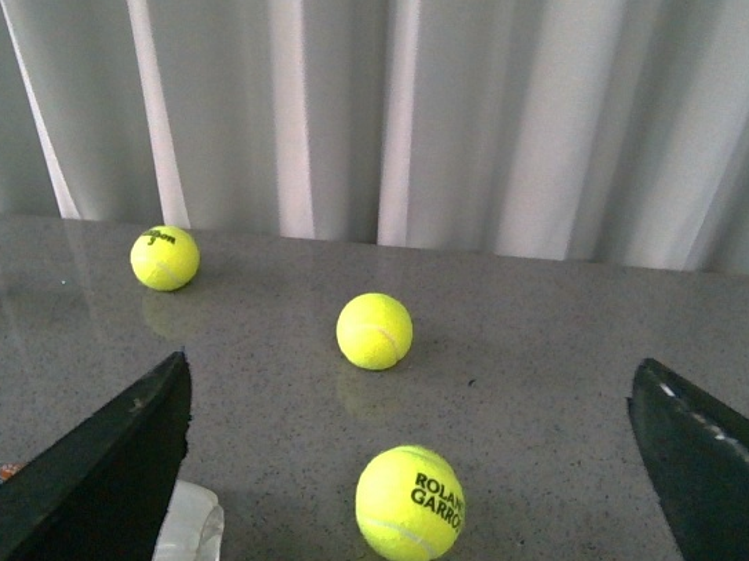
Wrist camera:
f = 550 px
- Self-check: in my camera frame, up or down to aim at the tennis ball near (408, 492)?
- Down
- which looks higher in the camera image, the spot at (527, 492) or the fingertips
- The fingertips
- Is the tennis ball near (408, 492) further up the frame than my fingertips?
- No
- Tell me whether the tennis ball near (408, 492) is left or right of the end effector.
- Right
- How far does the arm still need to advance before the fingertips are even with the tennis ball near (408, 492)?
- 12.5 centimeters
